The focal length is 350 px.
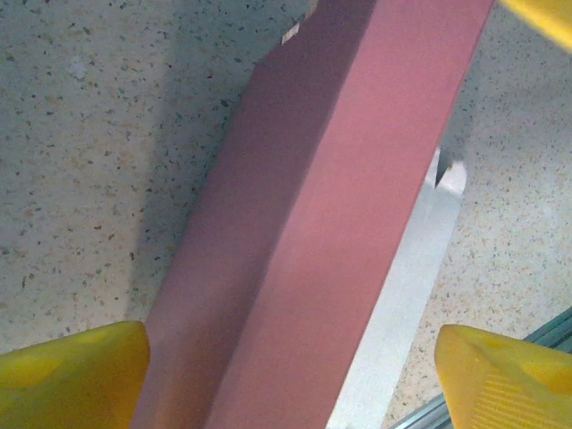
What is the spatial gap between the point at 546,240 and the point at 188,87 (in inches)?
13.76

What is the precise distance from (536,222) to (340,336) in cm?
33.0

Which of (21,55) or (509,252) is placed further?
(509,252)

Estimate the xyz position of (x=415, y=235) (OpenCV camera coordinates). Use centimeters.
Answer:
(9.7, 1.6, 26.1)

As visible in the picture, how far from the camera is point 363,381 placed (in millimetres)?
251

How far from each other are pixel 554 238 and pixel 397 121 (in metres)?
0.355

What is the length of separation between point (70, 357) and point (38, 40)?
0.158 m

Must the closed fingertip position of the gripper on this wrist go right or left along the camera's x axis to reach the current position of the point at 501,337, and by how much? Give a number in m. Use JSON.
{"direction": "right", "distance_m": 0.049}

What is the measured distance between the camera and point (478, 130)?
0.282m

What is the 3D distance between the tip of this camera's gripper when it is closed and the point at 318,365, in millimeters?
15

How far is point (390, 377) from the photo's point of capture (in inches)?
10.29

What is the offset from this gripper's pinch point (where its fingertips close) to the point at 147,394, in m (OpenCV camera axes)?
(-0.048, 0.027, 0.024)

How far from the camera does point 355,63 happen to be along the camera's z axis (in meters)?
0.073

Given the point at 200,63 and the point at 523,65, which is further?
the point at 523,65

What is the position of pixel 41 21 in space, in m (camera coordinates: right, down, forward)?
(-0.113, -0.089, 0.159)

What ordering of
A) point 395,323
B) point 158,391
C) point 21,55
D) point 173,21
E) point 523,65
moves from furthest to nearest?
point 523,65
point 395,323
point 173,21
point 21,55
point 158,391

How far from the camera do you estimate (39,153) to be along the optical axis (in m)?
0.162

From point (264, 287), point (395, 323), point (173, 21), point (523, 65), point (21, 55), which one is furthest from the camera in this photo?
point (523, 65)

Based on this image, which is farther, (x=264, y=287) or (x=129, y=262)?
(x=129, y=262)

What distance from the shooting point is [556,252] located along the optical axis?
34.0 centimetres

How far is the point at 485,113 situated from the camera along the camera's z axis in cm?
28.5

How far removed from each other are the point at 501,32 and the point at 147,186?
30.4 cm

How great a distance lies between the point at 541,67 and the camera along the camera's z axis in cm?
31.0

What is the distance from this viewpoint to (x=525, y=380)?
0.062 m

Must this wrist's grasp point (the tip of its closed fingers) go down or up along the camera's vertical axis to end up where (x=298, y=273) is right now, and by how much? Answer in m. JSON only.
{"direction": "up", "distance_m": 0.021}

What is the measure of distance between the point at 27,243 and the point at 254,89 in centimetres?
13.0

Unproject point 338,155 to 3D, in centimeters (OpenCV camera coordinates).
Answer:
(1.1, -1.3, 7.4)
